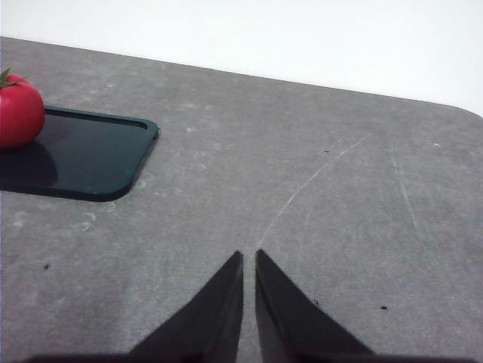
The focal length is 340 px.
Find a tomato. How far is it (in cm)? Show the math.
Location: (20, 101)
Endpoints: (22, 78), (22, 144)
Span in the image = 144 - 78 = 66 px
Physical span: about 6.7 cm
Distance from the camera = focal length * physical span / span in the image = 340 * 6.7 / 66 = 34.5 cm
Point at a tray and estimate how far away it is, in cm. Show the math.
Location: (86, 155)
Endpoints: (18, 147), (143, 162)
Span in the image = sqrt((143 - 18)^2 + (162 - 147)^2) = 126 px
Physical span: about 12.6 cm
Distance from the camera = focal length * physical span / span in the image = 340 * 12.6 / 126 = 34.0 cm
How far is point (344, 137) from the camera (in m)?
0.52
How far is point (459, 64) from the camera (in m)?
0.69
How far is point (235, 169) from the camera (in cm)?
39.1
